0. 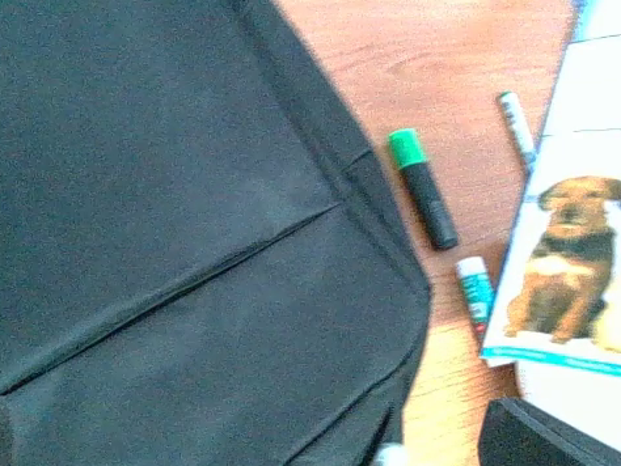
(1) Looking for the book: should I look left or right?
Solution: right
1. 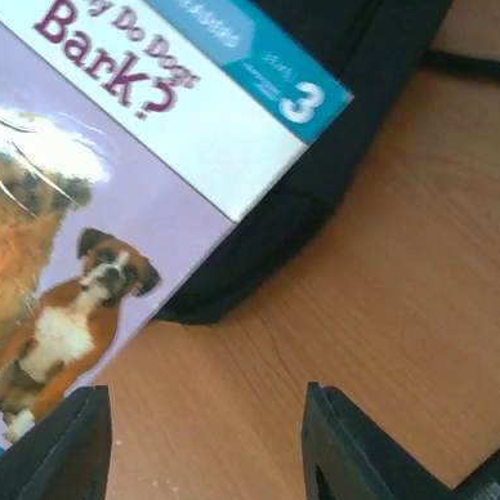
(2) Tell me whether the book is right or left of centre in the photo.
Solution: left
